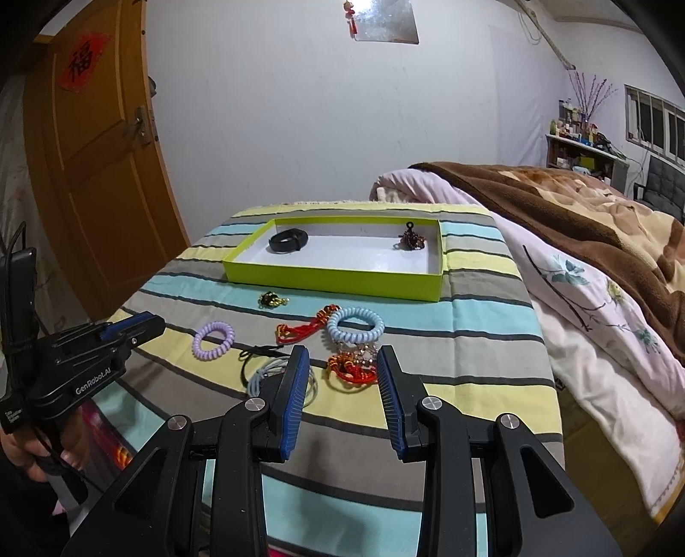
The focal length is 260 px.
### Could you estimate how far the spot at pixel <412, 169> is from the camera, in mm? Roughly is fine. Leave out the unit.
743

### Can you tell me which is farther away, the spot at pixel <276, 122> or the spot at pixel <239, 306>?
spot at pixel <276, 122>

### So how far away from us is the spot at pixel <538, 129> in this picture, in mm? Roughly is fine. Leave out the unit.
1398

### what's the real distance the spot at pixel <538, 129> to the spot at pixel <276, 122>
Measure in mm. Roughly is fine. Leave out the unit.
2011

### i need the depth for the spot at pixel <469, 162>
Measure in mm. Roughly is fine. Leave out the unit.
1476

